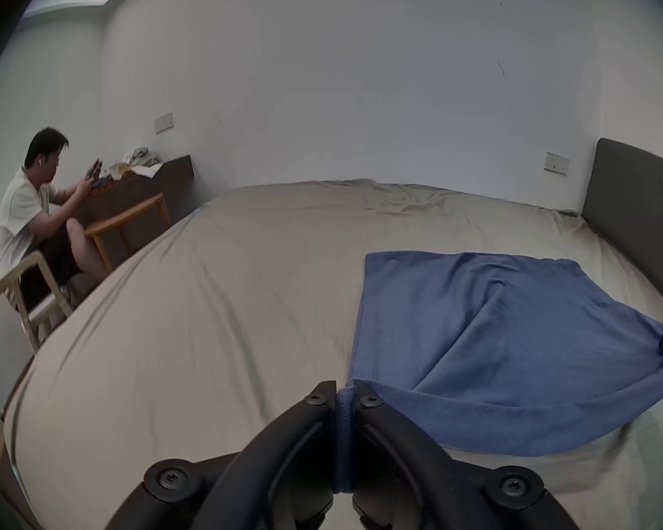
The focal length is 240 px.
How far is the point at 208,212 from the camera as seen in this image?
91.2cm

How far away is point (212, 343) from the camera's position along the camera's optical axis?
1.111ft

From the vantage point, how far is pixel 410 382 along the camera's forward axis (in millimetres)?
240

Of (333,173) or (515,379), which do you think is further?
(333,173)

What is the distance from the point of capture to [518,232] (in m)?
0.63

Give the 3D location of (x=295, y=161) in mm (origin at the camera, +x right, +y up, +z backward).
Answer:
(-181, 511, -1109)

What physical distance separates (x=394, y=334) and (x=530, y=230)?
739mm

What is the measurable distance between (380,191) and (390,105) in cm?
40.9

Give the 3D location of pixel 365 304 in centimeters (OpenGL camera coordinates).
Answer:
(5.7, -6.6, -38.8)

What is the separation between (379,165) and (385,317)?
896mm

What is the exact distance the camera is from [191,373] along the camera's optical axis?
0.952 ft

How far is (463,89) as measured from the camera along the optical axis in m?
0.76

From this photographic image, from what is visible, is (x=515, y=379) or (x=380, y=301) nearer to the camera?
(x=515, y=379)

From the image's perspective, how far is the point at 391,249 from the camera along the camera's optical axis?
55.9 cm

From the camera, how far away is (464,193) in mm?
989

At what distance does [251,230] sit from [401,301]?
52.0 cm

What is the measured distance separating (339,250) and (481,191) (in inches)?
34.91

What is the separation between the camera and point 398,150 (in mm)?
985

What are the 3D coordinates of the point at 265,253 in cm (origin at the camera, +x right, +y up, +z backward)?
(-16.3, 3.0, -57.6)

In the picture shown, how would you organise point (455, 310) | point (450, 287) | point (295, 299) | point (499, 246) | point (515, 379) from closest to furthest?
point (515, 379)
point (455, 310)
point (450, 287)
point (295, 299)
point (499, 246)

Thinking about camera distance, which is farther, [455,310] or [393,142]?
[393,142]

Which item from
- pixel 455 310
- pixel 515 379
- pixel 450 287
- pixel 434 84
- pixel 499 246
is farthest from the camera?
pixel 434 84

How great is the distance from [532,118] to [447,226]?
83.2 cm
